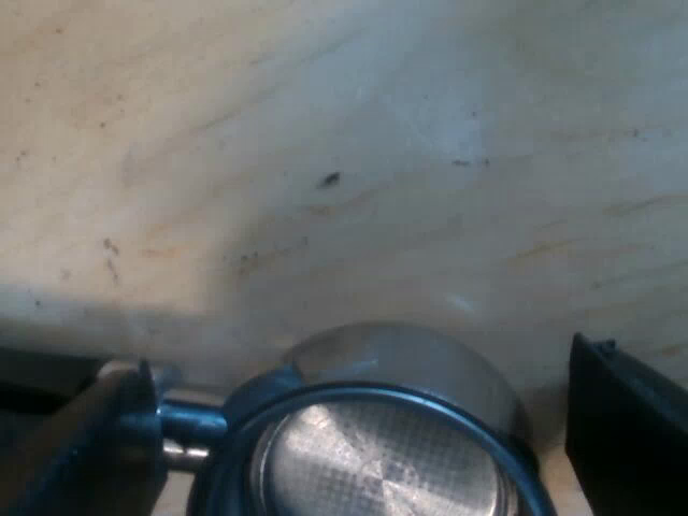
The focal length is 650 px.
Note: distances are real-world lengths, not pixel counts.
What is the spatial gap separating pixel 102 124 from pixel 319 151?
0.152ft

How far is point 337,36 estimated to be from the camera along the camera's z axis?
11.9 centimetres

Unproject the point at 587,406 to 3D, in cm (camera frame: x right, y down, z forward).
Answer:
(3.8, 2.2, 10.8)

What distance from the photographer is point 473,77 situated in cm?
11.6

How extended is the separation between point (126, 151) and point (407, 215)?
0.196 ft

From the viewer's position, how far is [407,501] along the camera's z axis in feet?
0.409

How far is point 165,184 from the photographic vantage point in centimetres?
13.6

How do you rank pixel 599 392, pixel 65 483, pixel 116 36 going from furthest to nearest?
pixel 116 36, pixel 599 392, pixel 65 483

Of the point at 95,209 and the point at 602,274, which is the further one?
the point at 95,209

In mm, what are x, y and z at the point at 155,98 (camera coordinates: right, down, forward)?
(-39, -34, 131)

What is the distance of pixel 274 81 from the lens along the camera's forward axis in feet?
0.408

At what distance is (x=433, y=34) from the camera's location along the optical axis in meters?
0.115

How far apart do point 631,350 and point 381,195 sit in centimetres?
5.5

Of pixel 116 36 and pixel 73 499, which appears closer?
pixel 73 499

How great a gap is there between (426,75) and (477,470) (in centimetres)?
7.2

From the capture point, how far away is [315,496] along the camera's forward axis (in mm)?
128

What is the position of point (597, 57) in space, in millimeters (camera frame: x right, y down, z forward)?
(40, -35, 110)

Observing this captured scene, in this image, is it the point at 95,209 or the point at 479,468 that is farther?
the point at 95,209

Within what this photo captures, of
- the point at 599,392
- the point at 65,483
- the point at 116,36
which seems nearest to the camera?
the point at 65,483

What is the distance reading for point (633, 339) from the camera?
0.122 m

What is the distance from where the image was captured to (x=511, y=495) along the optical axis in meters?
0.121

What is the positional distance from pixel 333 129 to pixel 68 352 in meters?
0.083

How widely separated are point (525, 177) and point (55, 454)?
0.283ft
